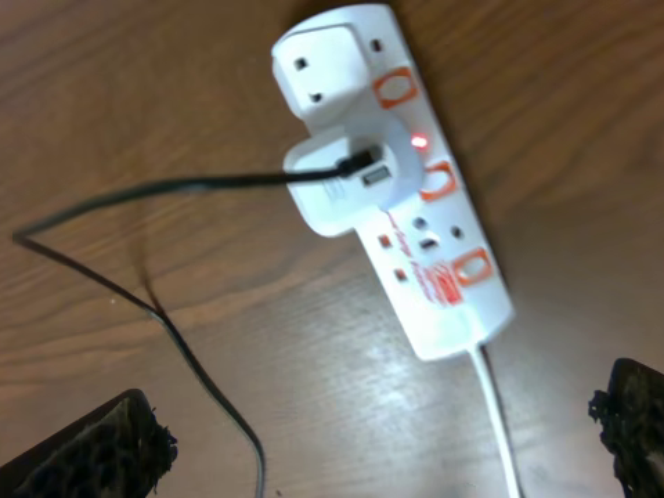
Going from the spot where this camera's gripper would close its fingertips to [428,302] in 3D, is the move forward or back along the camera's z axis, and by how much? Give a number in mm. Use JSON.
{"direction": "forward", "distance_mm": 167}

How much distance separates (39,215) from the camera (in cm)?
33.5

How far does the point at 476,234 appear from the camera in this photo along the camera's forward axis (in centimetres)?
25.1

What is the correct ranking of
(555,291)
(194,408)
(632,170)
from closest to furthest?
(632,170)
(555,291)
(194,408)

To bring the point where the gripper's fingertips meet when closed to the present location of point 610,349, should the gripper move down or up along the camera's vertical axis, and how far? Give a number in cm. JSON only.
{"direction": "down", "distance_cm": 3.0}

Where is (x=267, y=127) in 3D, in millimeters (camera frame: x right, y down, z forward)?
(-39, -74, 279)

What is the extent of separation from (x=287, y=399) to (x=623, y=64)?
30.3cm

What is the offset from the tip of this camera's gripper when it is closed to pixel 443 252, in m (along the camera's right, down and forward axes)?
(0.057, -0.033, 0.157)

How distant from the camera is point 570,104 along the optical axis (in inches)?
9.43

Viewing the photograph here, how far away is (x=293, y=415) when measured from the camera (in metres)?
0.34

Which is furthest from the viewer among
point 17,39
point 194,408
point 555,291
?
point 194,408

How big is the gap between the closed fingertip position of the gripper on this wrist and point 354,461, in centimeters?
27.8

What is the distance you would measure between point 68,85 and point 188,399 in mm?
237

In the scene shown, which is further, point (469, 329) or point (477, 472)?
point (477, 472)

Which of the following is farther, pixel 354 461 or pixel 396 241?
pixel 354 461

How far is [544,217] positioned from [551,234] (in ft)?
0.04

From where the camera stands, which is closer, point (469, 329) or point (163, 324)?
point (469, 329)

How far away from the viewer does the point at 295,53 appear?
0.769 ft

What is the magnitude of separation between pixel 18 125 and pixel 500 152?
1.041 ft

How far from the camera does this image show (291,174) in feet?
0.73

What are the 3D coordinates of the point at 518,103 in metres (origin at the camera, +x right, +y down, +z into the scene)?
(0.105, -0.082, 0.245)

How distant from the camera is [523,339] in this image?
0.28 m

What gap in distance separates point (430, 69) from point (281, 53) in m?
0.08

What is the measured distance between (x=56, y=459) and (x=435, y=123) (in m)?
0.22

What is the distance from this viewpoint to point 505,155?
0.25 m

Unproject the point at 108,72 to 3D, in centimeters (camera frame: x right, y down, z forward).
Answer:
(-14.0, -11.1, 29.1)

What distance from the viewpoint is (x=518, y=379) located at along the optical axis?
29.4cm
